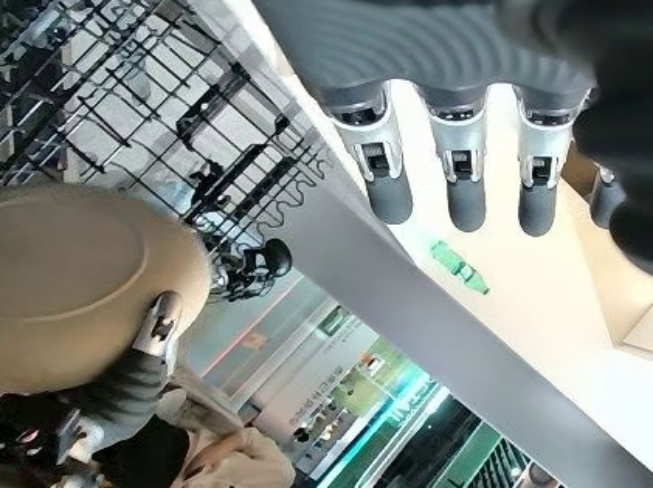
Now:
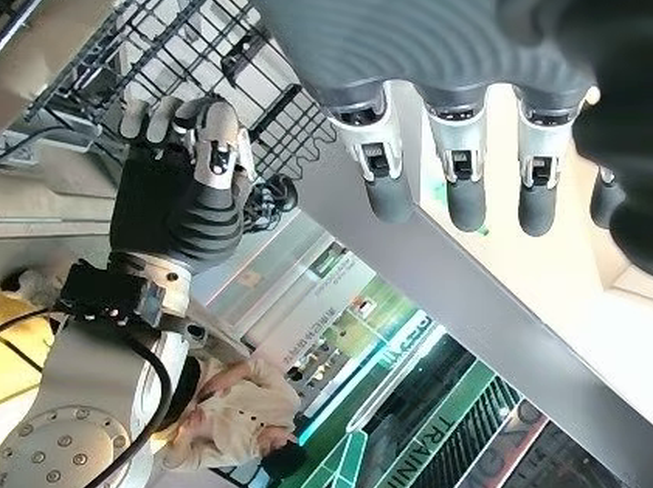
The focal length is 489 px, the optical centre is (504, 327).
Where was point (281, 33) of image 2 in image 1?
on the gripper
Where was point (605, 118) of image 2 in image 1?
on the gripper
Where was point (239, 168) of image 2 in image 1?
moved
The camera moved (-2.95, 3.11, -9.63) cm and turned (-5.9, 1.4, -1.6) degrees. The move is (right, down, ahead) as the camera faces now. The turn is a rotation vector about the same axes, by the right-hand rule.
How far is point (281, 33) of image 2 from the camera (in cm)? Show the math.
In image 1: it moves with the camera, so can't triangulate
Depth by eye ≈ 8.1 cm
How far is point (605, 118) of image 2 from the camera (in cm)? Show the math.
In image 1: it moves with the camera, so can't triangulate
Depth by eye ≈ 6.3 cm
